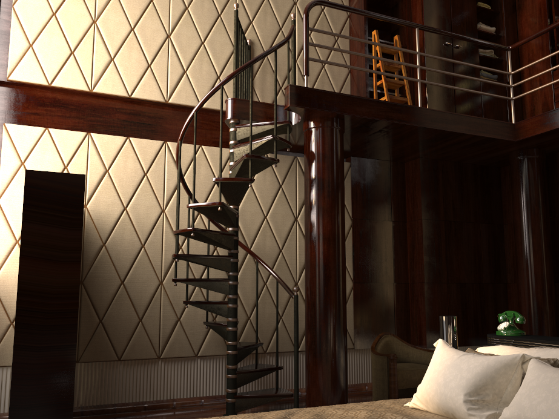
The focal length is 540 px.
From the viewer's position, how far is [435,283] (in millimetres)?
5122

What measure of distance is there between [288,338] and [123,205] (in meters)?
1.80

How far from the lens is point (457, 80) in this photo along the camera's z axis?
5342mm

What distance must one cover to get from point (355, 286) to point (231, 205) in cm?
165

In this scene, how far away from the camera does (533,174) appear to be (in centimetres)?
491

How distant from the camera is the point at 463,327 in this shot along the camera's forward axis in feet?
17.0

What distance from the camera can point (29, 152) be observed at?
407cm

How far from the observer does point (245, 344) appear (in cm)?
416

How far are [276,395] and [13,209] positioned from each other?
2354mm

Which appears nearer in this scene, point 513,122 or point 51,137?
point 51,137

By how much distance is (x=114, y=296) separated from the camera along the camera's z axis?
164 inches

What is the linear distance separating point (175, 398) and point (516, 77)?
15.1 ft

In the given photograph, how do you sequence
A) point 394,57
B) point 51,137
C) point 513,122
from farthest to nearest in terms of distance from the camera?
point 394,57, point 513,122, point 51,137

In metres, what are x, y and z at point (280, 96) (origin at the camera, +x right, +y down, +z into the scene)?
(0.01, -1.05, 5.00)

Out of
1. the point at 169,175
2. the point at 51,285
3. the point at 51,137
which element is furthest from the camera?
the point at 169,175

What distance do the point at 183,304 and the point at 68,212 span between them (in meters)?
1.64

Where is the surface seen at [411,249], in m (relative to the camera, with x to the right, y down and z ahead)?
(1.30, 0.40, 5.28)

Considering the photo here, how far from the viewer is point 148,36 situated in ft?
15.0

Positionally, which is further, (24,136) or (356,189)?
(356,189)

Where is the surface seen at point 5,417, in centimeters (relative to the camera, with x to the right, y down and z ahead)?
(-190, 144, 371)

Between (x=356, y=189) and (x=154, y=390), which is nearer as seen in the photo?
(x=154, y=390)

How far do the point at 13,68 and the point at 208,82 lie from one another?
1.53 m

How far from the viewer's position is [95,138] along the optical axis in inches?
168
